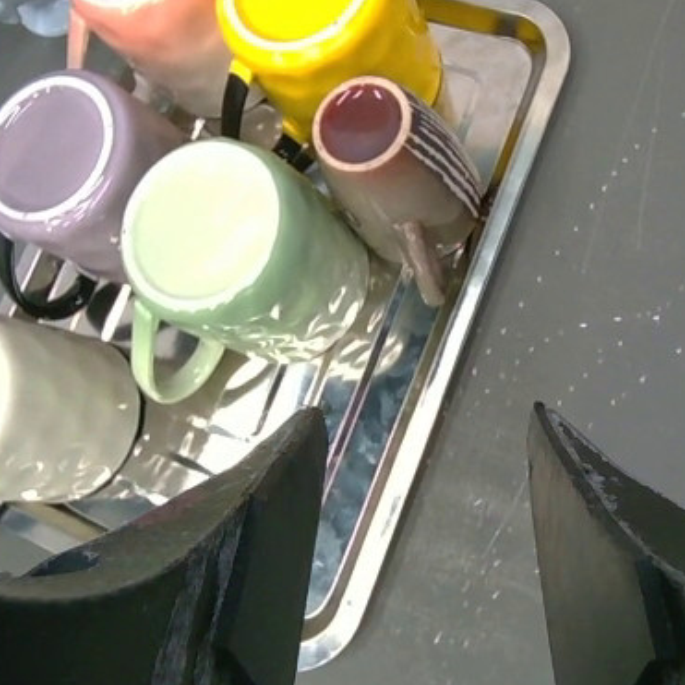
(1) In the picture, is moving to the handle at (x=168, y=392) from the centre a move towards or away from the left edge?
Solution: Towards
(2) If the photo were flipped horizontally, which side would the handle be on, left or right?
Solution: Right
